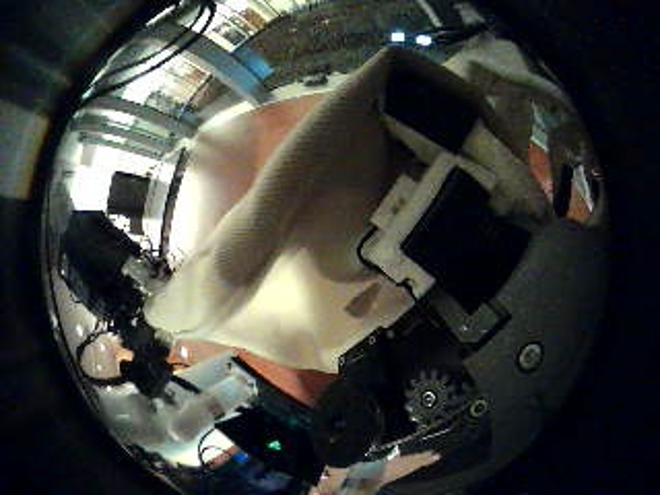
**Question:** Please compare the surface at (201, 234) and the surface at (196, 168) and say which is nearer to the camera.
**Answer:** surface at (201, 234)

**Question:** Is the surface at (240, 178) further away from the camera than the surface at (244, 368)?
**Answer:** No

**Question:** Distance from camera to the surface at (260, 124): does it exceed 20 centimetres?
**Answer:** Yes

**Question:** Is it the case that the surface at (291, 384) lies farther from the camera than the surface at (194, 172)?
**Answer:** No

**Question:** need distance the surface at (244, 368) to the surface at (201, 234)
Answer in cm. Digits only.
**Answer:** 42.1

